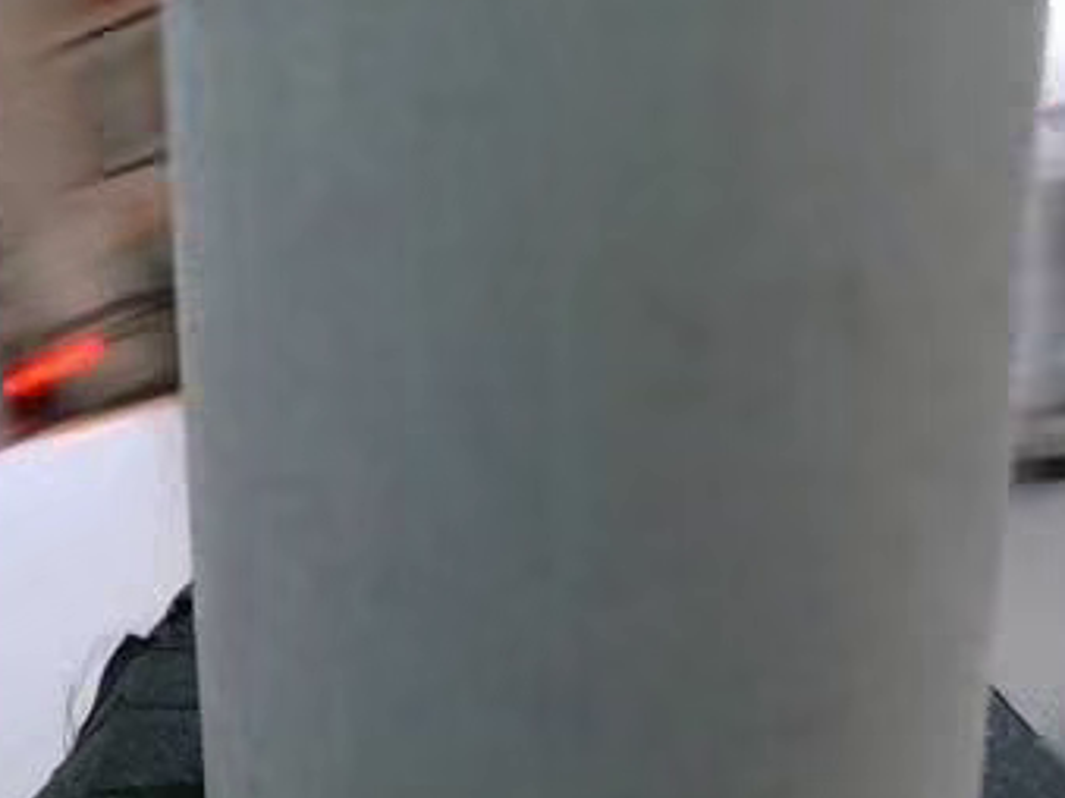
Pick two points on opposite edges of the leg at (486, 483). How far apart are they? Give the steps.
True size ≈ 3.9 cm
Endpoints: (193, 483), (1006, 483)
Apparent size = 1006 − 193 = 813 px
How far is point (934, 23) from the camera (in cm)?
5.3
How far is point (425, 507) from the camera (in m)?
0.054
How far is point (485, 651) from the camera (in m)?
0.054
